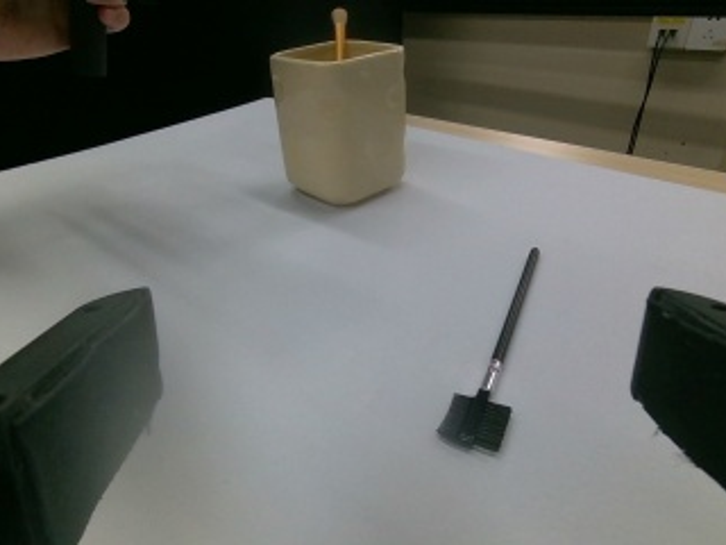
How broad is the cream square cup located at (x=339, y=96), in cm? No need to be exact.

Looks like 10 cm.

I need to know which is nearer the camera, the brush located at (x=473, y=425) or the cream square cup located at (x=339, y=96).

The brush sits closer.

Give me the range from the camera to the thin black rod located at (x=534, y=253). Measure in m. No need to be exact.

The camera is 0.31 m from the thin black rod located at (x=534, y=253).

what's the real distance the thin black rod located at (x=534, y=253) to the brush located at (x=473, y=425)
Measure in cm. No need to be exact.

It comes to 15 cm.

